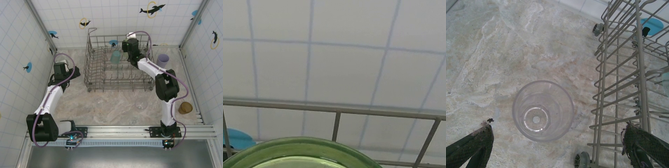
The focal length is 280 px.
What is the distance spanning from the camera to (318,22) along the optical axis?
0.28m

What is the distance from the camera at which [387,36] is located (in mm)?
289

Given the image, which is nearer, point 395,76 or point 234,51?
point 234,51

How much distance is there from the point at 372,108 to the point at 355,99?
0.085ft

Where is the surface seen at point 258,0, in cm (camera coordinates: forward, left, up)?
(26.2, 7.4, 8.0)

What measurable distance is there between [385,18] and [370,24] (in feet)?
0.05

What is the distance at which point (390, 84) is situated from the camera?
0.32m

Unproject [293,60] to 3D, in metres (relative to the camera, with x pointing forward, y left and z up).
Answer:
(0.301, 0.045, 0.025)

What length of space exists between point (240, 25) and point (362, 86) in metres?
0.15

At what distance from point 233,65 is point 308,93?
3.64 inches

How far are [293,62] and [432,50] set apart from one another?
0.478 ft

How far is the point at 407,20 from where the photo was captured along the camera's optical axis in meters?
0.28

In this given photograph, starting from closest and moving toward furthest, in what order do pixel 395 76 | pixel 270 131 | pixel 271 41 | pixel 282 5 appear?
pixel 282 5
pixel 271 41
pixel 395 76
pixel 270 131

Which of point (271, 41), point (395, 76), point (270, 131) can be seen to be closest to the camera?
point (271, 41)

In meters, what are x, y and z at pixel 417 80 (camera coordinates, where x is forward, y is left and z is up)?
(0.321, -0.090, 0.003)

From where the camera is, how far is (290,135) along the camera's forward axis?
0.37 m

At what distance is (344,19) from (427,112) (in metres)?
0.16

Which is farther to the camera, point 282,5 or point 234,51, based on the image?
point 234,51

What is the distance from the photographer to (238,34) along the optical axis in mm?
280

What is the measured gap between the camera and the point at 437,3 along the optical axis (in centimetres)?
27.2

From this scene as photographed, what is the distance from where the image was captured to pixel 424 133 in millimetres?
368

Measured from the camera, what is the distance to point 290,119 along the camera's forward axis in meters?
0.35

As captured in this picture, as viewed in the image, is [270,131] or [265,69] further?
[270,131]
